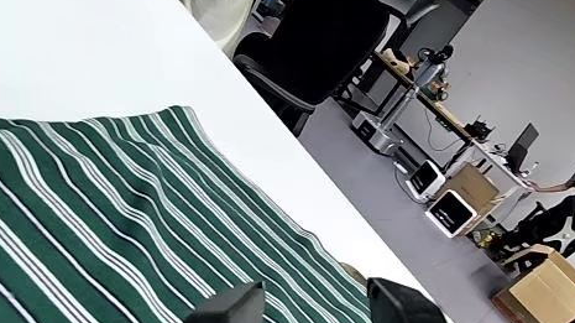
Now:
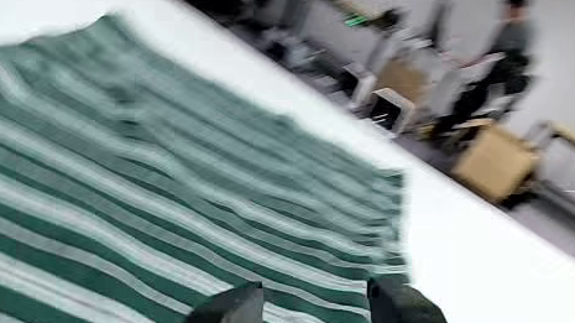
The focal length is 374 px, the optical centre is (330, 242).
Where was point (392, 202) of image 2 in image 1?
out of view
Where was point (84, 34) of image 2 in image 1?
[150, 122]
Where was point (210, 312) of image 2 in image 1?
on the gripper
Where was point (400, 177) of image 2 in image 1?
hidden
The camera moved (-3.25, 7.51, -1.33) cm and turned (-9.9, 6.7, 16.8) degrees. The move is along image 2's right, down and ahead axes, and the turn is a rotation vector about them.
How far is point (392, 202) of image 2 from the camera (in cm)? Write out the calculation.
In image 1: out of view, so can't triangulate
Estimated depth ≈ 38.7 cm
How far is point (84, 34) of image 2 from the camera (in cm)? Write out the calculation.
In image 1: (150, 122)
Lens distortion: small
Corrected for the turn = (150, 122) rotated by (9.9, -6.7, -16.8) degrees = (37, 109)
Shift in y = 109 - 34 = 75 px
Pixels from centre = 109 - 242 = -133 px
Depth = (focal length · move down - pixels from centre · move ahead) / shift = (374 · 7.51 - (-133) · (-1.33)) / 75 = (2808.74 - 176.89) / 75 = 2631.85 / 75 = 35.1 cm
